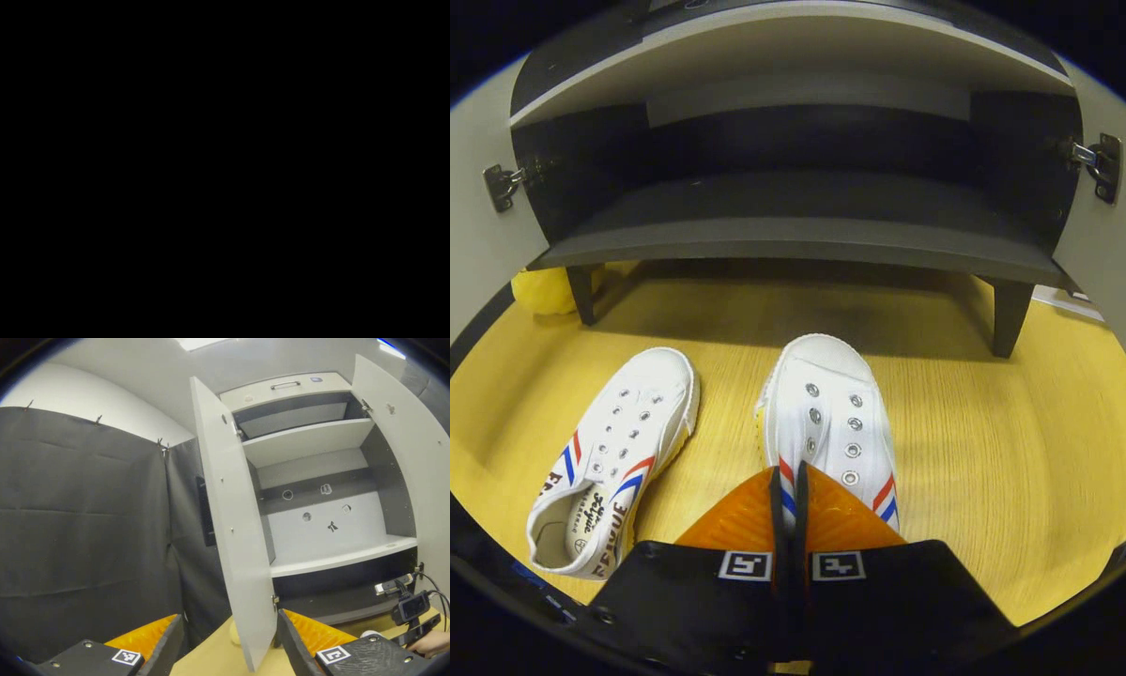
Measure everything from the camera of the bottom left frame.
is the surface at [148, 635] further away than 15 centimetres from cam no
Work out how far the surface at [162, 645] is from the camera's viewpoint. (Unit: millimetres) ~73 millimetres
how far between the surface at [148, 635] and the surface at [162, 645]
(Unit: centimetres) ~1.7 centimetres
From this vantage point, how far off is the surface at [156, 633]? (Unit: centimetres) ~8.9 centimetres
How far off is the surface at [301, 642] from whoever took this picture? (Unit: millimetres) ~72 millimetres
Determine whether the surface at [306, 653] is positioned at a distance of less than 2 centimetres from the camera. no
